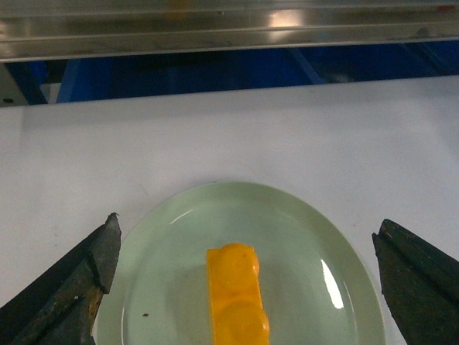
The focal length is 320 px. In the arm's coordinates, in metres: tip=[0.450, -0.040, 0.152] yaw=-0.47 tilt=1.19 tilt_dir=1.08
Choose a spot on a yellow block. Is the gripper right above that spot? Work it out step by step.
Yellow block: pixel (239, 319)
Spot straight below the gripper: (232, 303)
Error right in the picture ≈ 0.003 m
Error up in the picture ≈ -0.008 m
Picture right, in the arm's axes = (cos(yaw), sin(yaw)) = (cos(-0.47), sin(-0.47)) = (0.892, -0.453)
Picture up, in the arm's axes = (-sin(yaw), cos(yaw)) = (0.453, 0.892)
Move = error right × picture right + error up × picture up = 0.003 × (0.892, -0.453) + (-0.008) × (0.453, 0.892) = (-0.001, -0.008) m
Target = tip + move = (0.450, -0.040) + (-0.001, -0.008) = (0.449, -0.048) m
Distance to move = √((-0.001)² + (-0.008)²) = 0.008 m
Lined up (within 0.02 m)? 0.008 < 0.02, so yes
